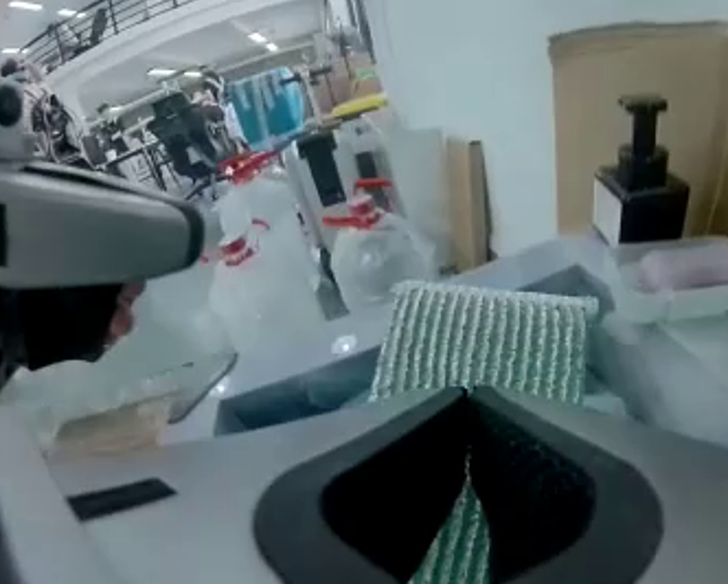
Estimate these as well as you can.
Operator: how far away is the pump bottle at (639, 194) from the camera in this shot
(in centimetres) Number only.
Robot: 19.1
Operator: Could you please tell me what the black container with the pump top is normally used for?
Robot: Dispensing liquid, such as soap.
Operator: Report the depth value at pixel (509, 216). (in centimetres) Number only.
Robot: 71.6
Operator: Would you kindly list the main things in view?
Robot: There is a gripper, a green ribbed cloth or pad, clear bottles with red tops, a black pump dispenser, grey bins and some cardboard.
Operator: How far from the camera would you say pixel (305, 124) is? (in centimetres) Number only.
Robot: 213.3
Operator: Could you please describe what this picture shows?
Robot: A gripper holds a green and white ribbed cloth or pad above a cluttered surface, with large clear bottles, a black dispenser and a bright indoor workspace behind it.
